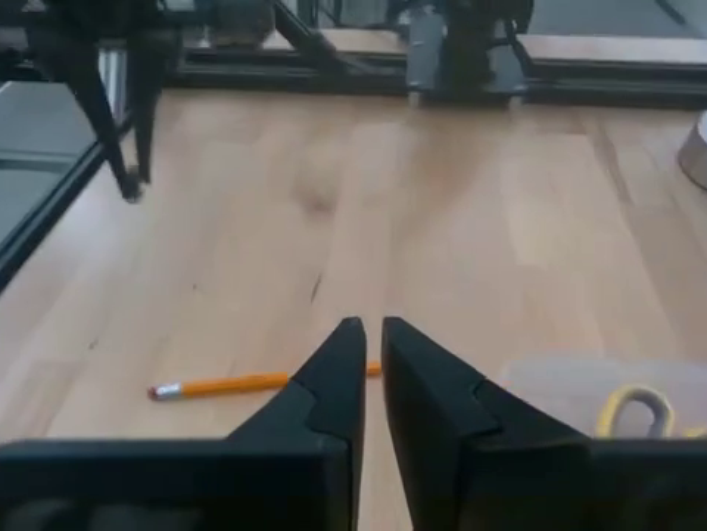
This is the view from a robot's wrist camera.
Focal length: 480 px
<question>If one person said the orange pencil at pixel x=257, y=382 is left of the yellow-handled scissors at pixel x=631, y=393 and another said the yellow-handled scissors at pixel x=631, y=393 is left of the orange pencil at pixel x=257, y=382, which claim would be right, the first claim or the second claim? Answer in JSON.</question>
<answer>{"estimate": "the first claim"}</answer>
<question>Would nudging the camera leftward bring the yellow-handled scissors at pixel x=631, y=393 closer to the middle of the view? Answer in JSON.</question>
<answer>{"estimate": "no"}</answer>
